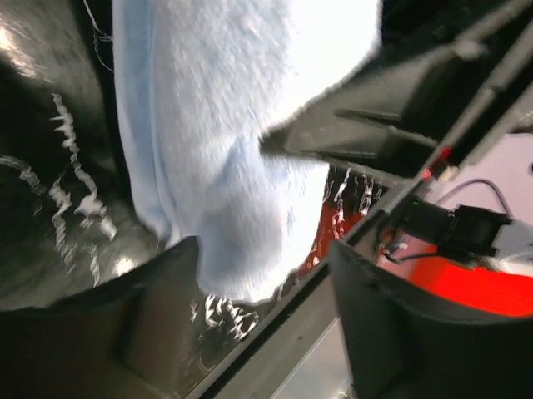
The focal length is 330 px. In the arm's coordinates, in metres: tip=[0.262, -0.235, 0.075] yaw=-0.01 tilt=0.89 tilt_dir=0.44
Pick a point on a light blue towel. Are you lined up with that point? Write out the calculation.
Light blue towel: pixel (213, 72)
Spot straight below the gripper: (263, 244)
Gap right in the picture ≈ -0.015 m
Gap up in the picture ≈ 0.075 m
Picture right, in the arm's axes = (cos(yaw), sin(yaw)) = (cos(-0.01), sin(-0.01)) = (1.000, -0.010)
Picture up, in the arm's axes = (-sin(yaw), cos(yaw)) = (0.010, 1.000)
Move = gap right × picture right + gap up × picture up = -0.015 × (1.000, -0.010) + 0.075 × (0.010, 1.000) = (-0.014, 0.075) m
Goal = tip + move = (0.262, -0.235) + (-0.014, 0.075) = (0.248, -0.160) m
Length of the move = √((-0.014)² + 0.075²) = 0.076 m
Lined up (within 0.02 m)? 0.076 ≥ 0.02, so no
